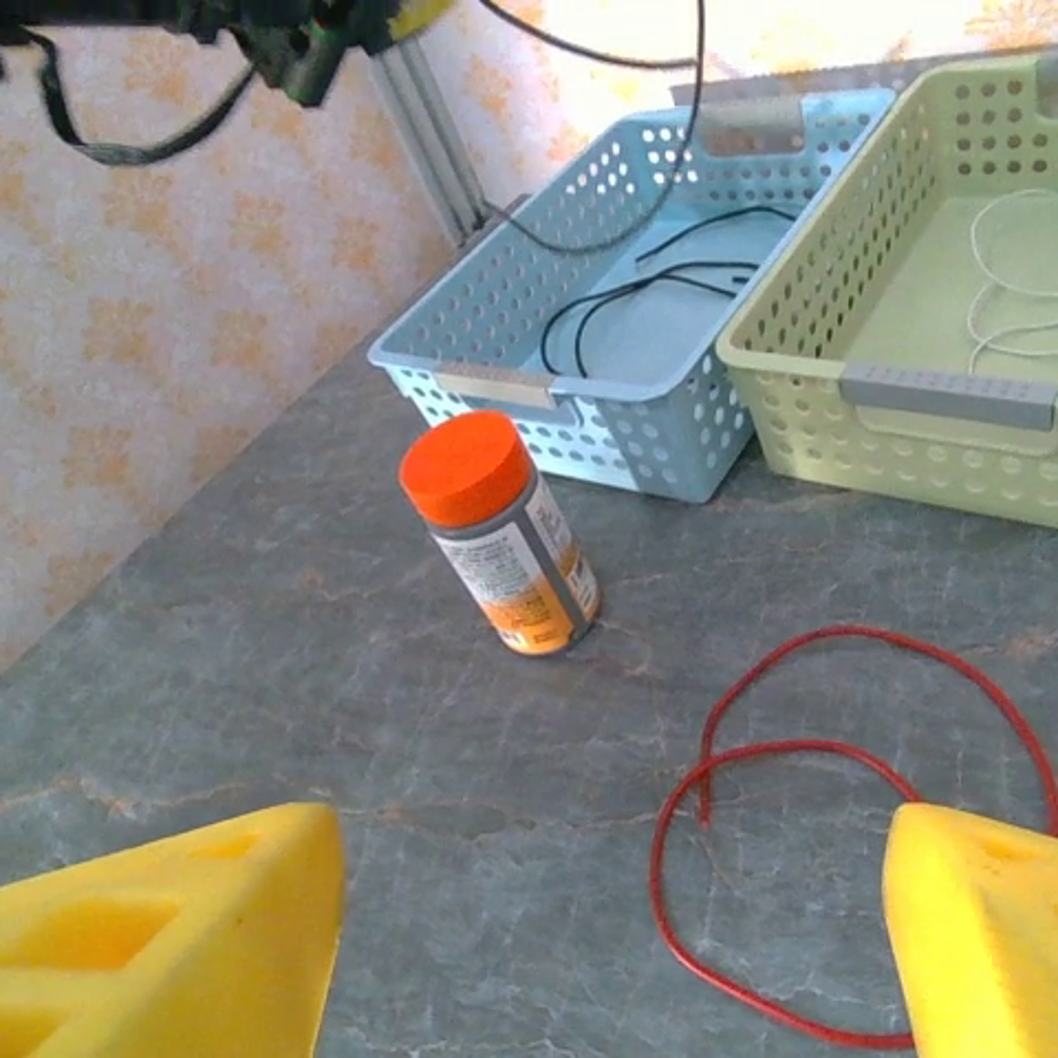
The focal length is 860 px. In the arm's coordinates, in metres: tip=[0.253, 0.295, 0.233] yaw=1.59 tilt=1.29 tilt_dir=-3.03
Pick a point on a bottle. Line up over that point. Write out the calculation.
Bottle: at (468, 474)
Spot straight below the gripper: below the picture
Offset right in the picture ≈ -0.094 m
Offset up in the picture ≈ 0.216 m
Picture right, in the arm's axes = (cos(yaw), sin(yaw)) = (cos(1.59), sin(1.59)) = (-0.019, 1.000)
Picture up, in the arm's axes = (-sin(yaw), cos(yaw)) = (-1.000, -0.019)
Move = offset right · picture right + offset up · picture up = -0.094 · (-0.019, 1.000) + 0.216 · (-1.000, -0.019) = (-0.214, -0.098) m
Goal = tip + move = (0.253, 0.295) + (-0.214, -0.098) = (0.039, 0.197) m
Length of the move = √((-0.214)² + (-0.098)²) = 0.235 m
Lined up before moving (within 0.02 m)? 0.235 ≥ 0.02, so no
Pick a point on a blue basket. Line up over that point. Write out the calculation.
Blue basket: at (655, 424)
Spot straight below the gripper: below the picture
Offset right in the picture ≈ -0.030 m
Offset up in the picture ≈ 0.279 m
Picture right, in the arm's axes = (cos(yaw), sin(yaw)) = (cos(1.59), sin(1.59)) = (-0.019, 1.000)
Picture up, in the arm's axes = (-sin(yaw), cos(yaw)) = (-1.000, -0.019)
Move = offset right · picture right + offset up · picture up = -0.030 · (-0.019, 1.000) + 0.279 · (-1.000, -0.019) = (-0.278, -0.035) m
Goal = tip + move = (0.253, 0.295) + (-0.278, -0.035) = (-0.025, 0.260) m
Length of the move = √((-0.278)² + (-0.035)²) = 0.280 m
Lined up before moving (within 0.02 m)? 0.280 ≥ 0.02, so no
